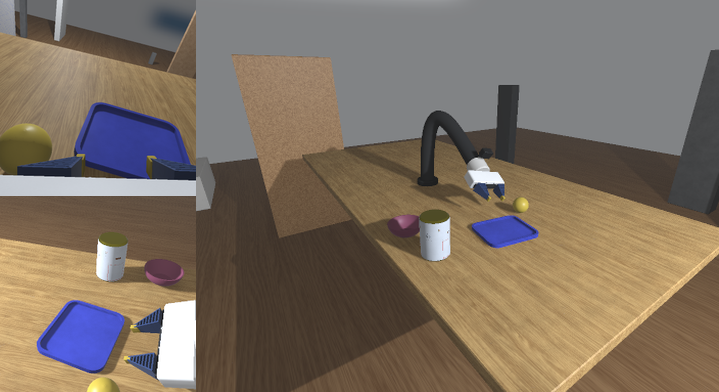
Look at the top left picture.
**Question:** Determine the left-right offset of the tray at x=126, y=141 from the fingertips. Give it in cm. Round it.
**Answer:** My estimate is 2 centimeters to the right.

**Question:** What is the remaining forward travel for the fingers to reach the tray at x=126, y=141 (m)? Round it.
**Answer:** Approximately 0.11 meters.

